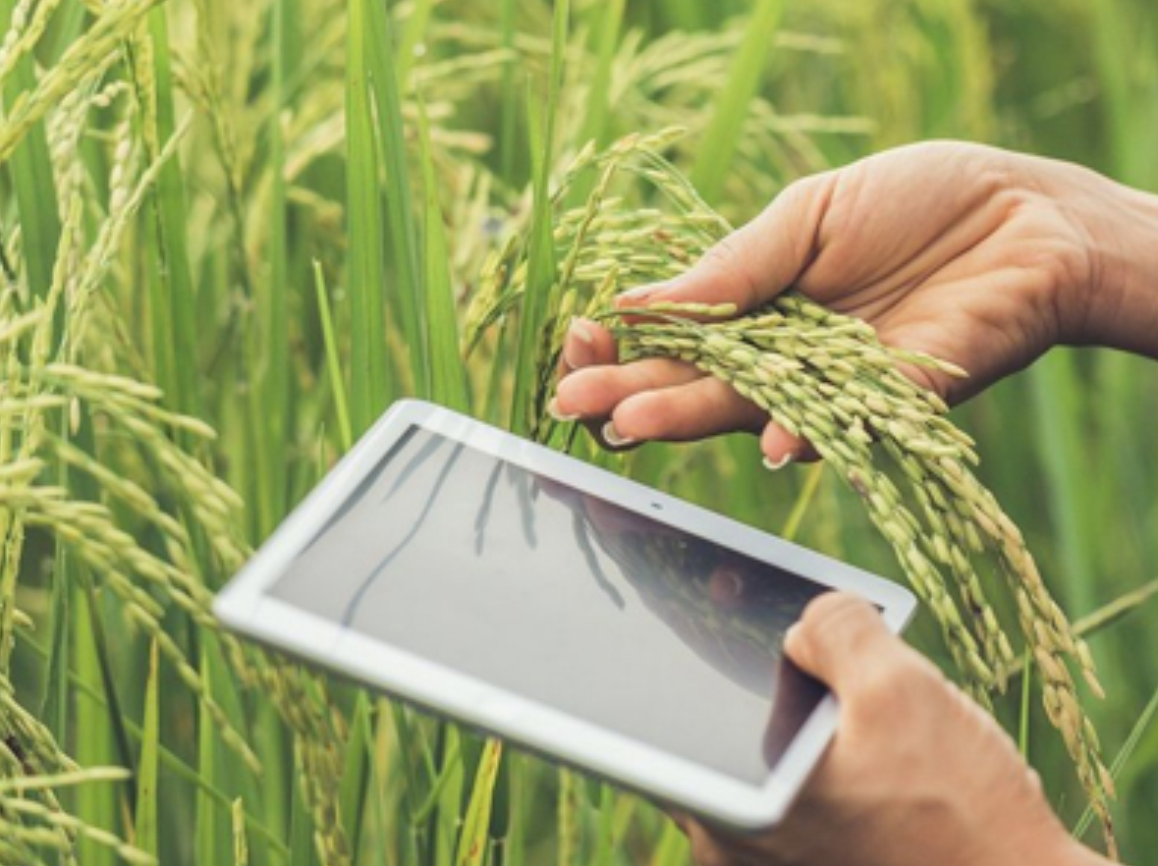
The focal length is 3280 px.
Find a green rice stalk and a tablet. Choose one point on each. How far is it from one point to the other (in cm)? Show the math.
Green rice stalk: at (826, 416), depth ≈ 99.9 cm
Tablet: at (558, 614), depth ≈ 99.8 cm
Difference in the image plane ≈ 10.1 cm
Depth difference = 99.9 - 99.8 = 0.1 cm
Total distance = √(difference in the image plane² + depth difference²) = √(10.1² + 0.1²) = 10.1 cm
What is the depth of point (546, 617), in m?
0.996
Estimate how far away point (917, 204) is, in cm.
117.8
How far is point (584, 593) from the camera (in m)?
1.012
